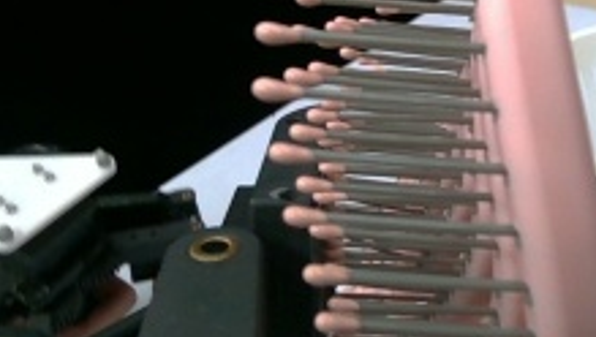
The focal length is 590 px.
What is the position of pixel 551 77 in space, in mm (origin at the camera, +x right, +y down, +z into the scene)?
(28, -10, 62)

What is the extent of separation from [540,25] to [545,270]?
0.088 ft

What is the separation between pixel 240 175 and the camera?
1.618ft

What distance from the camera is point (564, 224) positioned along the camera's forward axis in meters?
0.060

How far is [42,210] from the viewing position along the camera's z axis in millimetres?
271

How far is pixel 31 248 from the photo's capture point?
11.44 inches

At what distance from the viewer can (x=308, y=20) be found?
1120mm

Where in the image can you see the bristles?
(387,150)

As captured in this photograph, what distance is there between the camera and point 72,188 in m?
0.278

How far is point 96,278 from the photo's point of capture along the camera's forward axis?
324 millimetres

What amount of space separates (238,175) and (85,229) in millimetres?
190

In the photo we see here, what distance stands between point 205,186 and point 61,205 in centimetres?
23.4

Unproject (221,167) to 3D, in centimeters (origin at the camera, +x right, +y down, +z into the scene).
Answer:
(-6.3, -0.2, 51.5)

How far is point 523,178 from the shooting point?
2.44 inches

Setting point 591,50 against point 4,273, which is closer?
point 591,50
